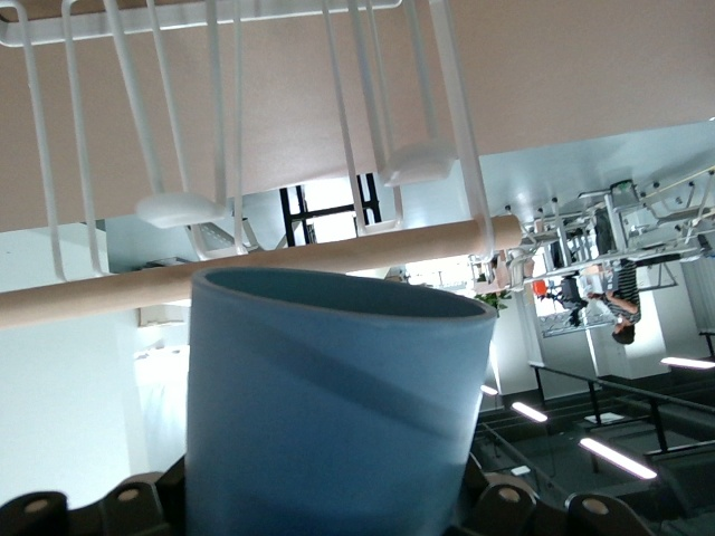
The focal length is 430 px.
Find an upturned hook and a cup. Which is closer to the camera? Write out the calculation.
Upturned hook: at (179, 208), depth ~ 18.8 cm
Cup: at (334, 409), depth ~ 7.7 cm
Depths: 7.7 < 18.8
Closer to the camera: cup
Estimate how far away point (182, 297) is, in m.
0.160
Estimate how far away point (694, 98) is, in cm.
51.6
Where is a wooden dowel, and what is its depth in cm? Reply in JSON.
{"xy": [302, 256], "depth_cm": 16.3}
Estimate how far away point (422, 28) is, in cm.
29.6
